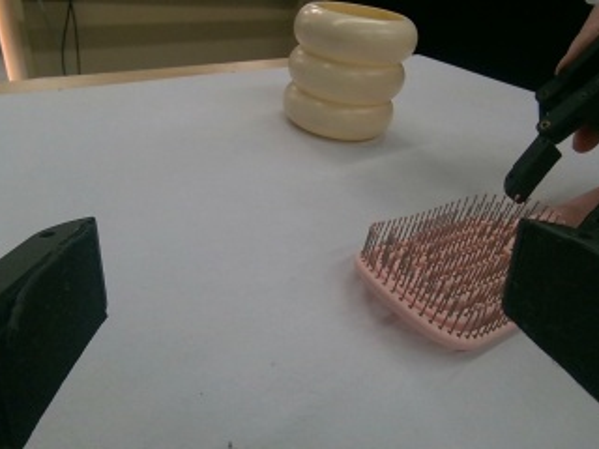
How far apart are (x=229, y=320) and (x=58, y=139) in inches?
8.34

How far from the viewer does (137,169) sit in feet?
0.887

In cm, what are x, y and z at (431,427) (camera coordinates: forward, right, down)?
(15.9, 5.0, 7.7)

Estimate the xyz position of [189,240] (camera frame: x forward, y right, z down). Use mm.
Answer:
(219, -61, 9)

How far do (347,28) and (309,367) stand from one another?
0.253m

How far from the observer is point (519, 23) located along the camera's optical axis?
3.529ft

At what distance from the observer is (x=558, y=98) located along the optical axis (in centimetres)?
26.4

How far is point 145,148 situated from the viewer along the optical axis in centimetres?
29.8

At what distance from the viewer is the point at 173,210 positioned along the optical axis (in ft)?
0.785

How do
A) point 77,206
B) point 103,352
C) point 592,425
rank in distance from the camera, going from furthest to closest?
point 77,206, point 592,425, point 103,352

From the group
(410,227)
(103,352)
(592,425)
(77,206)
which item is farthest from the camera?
(410,227)

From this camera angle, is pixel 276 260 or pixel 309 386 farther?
pixel 276 260

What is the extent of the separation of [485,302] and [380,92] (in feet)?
0.663

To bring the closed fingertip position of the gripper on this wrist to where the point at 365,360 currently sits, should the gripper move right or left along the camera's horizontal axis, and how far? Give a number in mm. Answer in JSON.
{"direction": "right", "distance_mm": 29}

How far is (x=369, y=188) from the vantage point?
30.5 cm

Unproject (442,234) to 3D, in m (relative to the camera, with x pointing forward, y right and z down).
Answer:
(0.254, 0.085, 0.006)

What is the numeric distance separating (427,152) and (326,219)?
16.5 centimetres

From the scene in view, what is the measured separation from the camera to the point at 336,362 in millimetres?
174

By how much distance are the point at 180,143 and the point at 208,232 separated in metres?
0.119

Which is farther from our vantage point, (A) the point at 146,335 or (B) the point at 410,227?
(B) the point at 410,227

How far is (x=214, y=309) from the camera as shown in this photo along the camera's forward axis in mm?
184

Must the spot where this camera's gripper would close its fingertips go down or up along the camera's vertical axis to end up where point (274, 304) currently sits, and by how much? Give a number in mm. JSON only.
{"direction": "down", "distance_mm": 36}

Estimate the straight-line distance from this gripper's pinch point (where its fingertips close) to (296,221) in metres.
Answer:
0.142

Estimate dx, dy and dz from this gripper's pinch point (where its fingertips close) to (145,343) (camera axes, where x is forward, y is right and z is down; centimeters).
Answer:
(4.9, -6.2, 4.7)

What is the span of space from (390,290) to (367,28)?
0.212 m

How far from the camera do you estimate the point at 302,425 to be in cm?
14.8

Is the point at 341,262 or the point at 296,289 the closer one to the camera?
the point at 296,289
